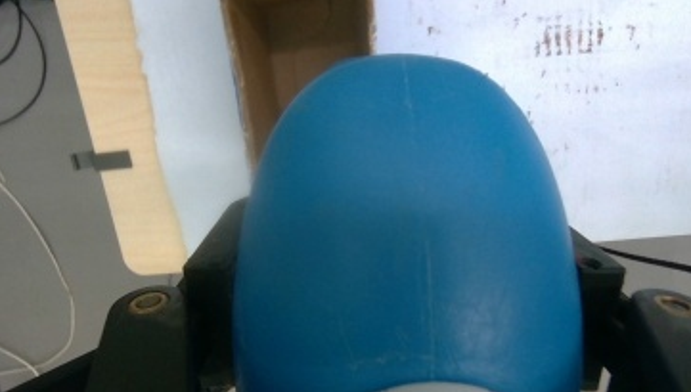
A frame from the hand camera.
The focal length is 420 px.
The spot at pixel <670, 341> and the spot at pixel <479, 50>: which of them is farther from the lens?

Farther: the spot at pixel <479, 50>

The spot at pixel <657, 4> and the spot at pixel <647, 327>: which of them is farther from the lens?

Farther: the spot at pixel <657, 4>

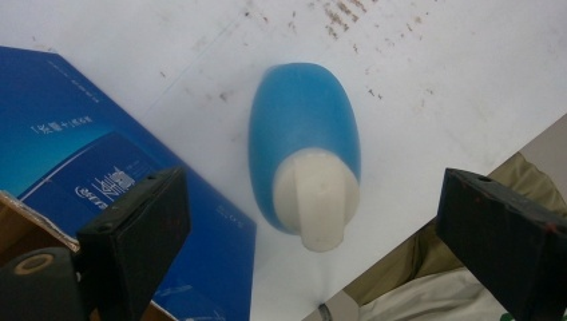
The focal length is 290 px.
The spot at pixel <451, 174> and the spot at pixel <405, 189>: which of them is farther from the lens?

Farther: the spot at pixel <405, 189>

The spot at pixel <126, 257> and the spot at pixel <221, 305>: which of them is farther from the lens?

Farther: the spot at pixel <221, 305>

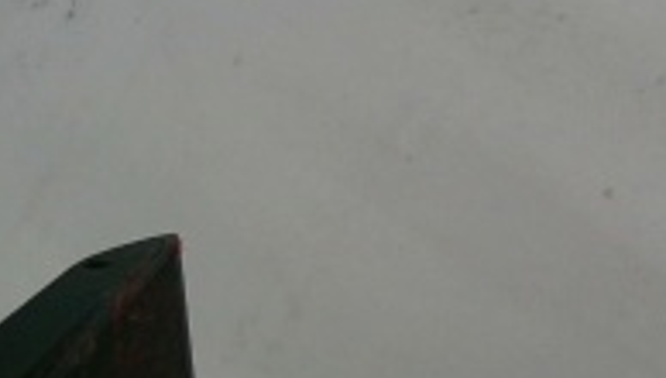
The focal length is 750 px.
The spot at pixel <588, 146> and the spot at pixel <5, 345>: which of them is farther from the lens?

Farther: the spot at pixel <588, 146>

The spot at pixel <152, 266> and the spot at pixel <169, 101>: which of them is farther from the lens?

Farther: the spot at pixel <169, 101>

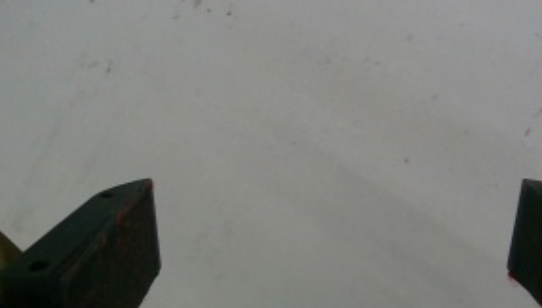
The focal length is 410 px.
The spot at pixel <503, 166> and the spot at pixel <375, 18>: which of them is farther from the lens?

Farther: the spot at pixel <375, 18>

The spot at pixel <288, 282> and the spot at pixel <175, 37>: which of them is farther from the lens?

Farther: the spot at pixel <175, 37>

